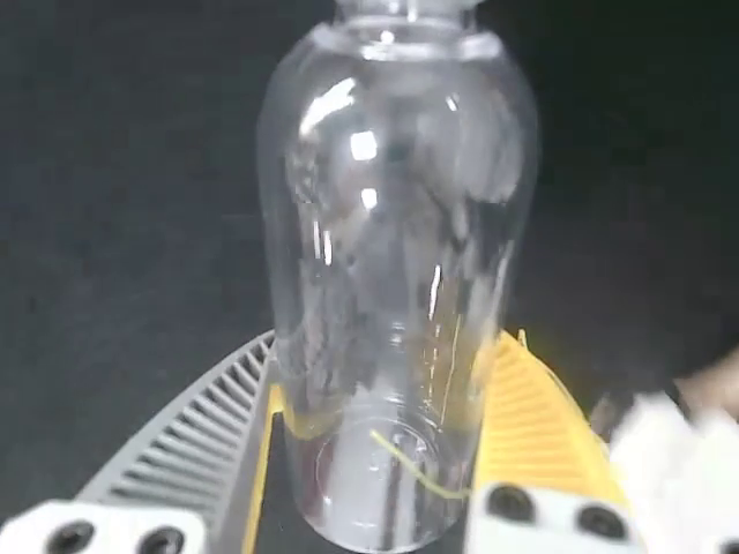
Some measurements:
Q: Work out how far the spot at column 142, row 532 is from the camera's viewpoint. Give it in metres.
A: 0.070 metres
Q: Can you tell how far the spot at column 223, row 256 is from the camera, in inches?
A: 6.6 inches
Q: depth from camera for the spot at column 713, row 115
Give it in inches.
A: 5.7 inches
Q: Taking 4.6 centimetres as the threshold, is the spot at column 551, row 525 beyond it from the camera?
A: yes
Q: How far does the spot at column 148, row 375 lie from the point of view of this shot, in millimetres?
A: 188 millimetres
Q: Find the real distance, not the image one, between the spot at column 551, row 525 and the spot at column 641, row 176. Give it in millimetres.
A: 115 millimetres
